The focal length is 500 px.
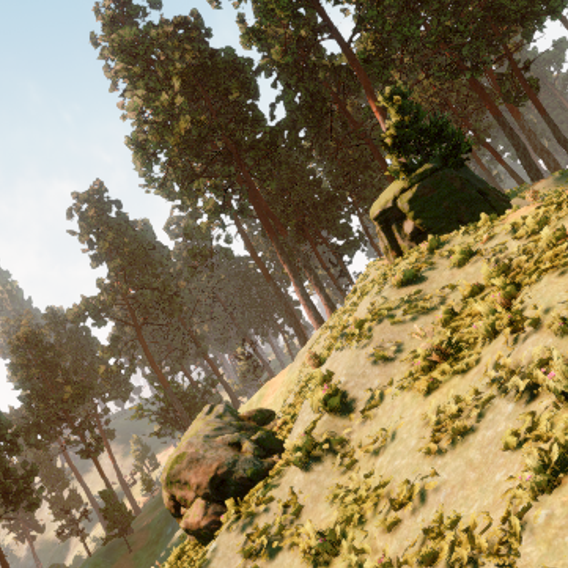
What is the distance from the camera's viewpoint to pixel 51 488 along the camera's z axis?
221 ft

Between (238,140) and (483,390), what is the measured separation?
132ft

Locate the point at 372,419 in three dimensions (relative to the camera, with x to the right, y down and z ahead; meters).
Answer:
(1.65, 2.61, 9.99)

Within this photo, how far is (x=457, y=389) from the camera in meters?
8.39

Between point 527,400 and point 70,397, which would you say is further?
point 70,397

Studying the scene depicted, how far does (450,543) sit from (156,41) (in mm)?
46988

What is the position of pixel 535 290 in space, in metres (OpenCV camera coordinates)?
(3.89, 0.09, 8.33)

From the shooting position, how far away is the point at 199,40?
149ft

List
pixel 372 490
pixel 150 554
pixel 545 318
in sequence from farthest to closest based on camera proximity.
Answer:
pixel 150 554 → pixel 372 490 → pixel 545 318

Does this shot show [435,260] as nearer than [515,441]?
No

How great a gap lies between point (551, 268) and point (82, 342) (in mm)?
65477

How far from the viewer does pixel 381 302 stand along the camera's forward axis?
43.5ft

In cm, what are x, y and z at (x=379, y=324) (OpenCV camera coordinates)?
(220, 96, 1219)

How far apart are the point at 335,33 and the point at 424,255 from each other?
978 inches

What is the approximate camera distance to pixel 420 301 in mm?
12120

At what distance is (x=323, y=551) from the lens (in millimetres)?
8022

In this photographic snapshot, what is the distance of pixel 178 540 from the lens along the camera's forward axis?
35347 mm

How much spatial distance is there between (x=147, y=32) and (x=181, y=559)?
168ft

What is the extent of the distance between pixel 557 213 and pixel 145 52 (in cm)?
4655

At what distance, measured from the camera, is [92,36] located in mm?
51709

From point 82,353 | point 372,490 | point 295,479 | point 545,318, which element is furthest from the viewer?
point 82,353

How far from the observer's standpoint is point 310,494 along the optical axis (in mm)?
9564

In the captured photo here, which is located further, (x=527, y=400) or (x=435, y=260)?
(x=435, y=260)
